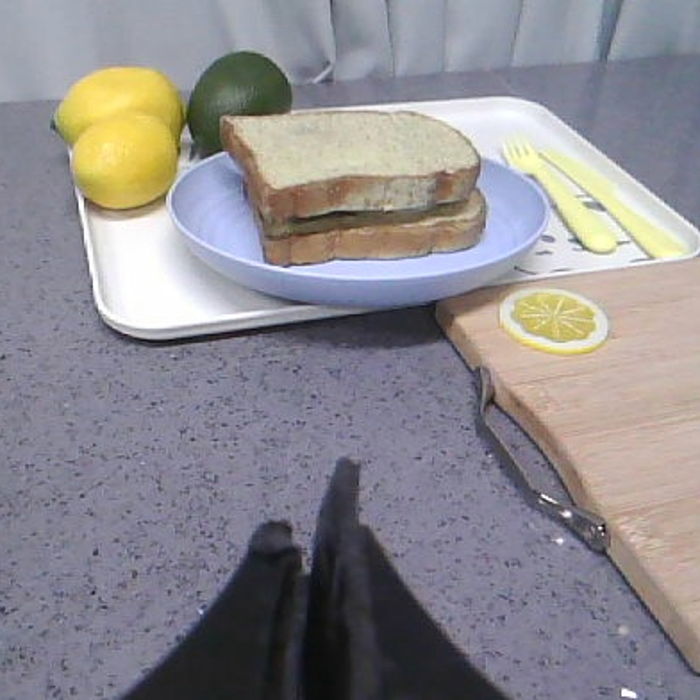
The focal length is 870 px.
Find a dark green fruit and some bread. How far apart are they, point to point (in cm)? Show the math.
Dark green fruit: at (236, 86), depth ~ 60.3 cm
Bread: at (349, 150), depth ~ 50.4 cm
Difference in the image plane ~ 10.2 cm
Depth difference = 60.3 - 50.4 = 9.9 cm
Distance = sqrt(difference in the image plane**2 + depth difference**2) = sqrt(10.2**2 + 9.9**2) = 14.2 cm
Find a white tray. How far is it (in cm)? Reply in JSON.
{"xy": [134, 295], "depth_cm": 49.8}
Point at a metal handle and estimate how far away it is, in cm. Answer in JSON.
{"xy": [536, 472], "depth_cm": 39.6}
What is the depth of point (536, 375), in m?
0.432
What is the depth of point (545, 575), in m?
0.354
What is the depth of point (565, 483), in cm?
38.8
